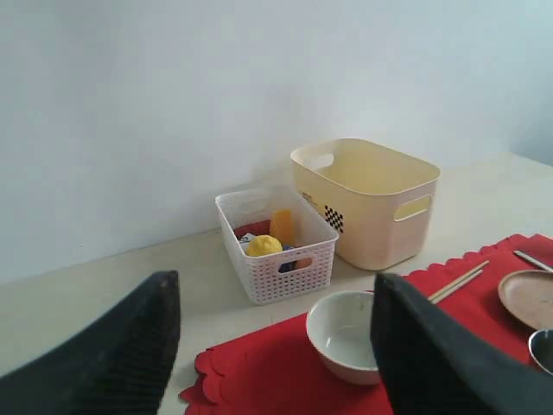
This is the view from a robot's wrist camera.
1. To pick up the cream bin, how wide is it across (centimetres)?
Close to 22.3 cm.
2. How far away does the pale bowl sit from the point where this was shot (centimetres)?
Around 54.2 cm.
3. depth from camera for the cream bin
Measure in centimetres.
61.4 cm.
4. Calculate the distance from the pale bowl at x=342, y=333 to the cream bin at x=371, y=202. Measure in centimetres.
Roughly 18.6 cm in a straight line.
